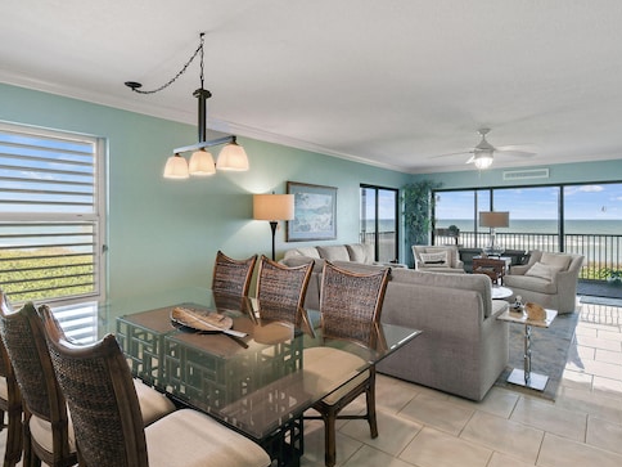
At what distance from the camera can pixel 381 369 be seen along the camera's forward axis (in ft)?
10.5

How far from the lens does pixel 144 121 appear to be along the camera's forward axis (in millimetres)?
3535

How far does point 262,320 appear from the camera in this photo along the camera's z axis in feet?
7.84

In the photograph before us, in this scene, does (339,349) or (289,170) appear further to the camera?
(289,170)

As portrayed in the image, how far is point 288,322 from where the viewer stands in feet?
7.93

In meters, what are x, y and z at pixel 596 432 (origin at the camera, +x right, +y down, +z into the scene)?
(1.77, 1.23, 2.37)

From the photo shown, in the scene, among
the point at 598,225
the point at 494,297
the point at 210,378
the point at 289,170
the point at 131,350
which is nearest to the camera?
the point at 210,378

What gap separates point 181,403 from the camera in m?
1.74

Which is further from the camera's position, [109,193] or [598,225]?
[598,225]

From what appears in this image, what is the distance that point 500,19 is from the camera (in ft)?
6.60

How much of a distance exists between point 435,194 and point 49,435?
310 inches

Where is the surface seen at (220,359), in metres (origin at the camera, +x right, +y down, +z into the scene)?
(-0.41, 0.57, 1.72)

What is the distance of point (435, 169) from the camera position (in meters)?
7.95

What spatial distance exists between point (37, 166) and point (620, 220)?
8578 millimetres

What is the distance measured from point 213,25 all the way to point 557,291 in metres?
5.31

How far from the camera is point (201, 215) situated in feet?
13.2

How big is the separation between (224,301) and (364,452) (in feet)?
4.65

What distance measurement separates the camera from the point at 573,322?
4774mm

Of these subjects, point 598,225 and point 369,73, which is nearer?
point 369,73

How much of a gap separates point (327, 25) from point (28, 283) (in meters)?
2.93

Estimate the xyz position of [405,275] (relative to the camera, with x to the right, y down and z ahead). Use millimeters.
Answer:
(765, 338, 3046)

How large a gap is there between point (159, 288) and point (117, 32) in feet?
7.69

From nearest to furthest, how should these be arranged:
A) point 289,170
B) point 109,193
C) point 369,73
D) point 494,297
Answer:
point 369,73 → point 109,193 → point 494,297 → point 289,170
